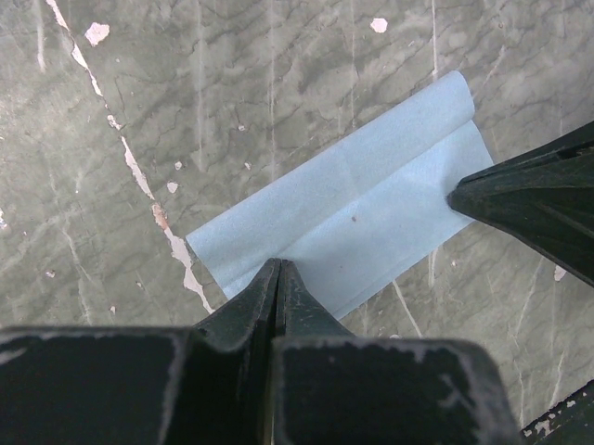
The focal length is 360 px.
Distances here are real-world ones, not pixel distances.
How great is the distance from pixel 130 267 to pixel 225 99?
7.5 centimetres

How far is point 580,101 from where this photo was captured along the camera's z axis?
0.619ft

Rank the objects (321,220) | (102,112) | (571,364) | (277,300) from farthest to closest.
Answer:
(571,364), (321,220), (102,112), (277,300)

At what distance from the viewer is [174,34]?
13.6 cm

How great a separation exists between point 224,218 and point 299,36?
0.264ft

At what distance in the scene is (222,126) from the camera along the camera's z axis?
0.144 meters

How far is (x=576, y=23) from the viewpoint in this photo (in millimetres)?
183

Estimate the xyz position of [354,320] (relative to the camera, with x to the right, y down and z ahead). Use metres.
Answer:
(0.026, 0.044, 0.166)

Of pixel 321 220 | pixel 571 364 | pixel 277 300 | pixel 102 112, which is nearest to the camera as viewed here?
pixel 277 300

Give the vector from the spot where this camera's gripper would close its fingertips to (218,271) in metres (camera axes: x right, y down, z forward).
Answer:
(-0.033, 0.000, -0.001)

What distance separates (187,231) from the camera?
0.144 m

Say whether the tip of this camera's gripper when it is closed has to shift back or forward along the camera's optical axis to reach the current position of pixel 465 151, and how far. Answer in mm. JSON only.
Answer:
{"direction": "forward", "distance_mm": 23}

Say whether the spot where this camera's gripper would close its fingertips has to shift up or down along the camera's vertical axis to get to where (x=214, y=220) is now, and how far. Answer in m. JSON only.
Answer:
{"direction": "up", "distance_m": 0.021}

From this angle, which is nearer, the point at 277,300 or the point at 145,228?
the point at 277,300

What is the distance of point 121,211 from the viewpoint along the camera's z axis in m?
0.137

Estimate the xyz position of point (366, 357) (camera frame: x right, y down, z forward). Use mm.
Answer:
(6, 12, 32)

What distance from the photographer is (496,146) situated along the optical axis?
178mm

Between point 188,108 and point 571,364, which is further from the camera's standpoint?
point 571,364

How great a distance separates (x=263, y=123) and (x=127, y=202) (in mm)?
61

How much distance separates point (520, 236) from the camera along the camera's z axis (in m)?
0.149

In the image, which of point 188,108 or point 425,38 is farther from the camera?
point 425,38

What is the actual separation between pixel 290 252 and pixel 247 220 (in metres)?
0.024

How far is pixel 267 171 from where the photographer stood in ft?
0.492

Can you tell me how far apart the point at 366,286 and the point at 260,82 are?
0.099 metres

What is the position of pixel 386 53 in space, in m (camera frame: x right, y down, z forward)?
(0.040, -0.075, 0.159)

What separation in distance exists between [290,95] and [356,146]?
0.036 metres

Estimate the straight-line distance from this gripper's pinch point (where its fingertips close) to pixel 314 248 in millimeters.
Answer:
14
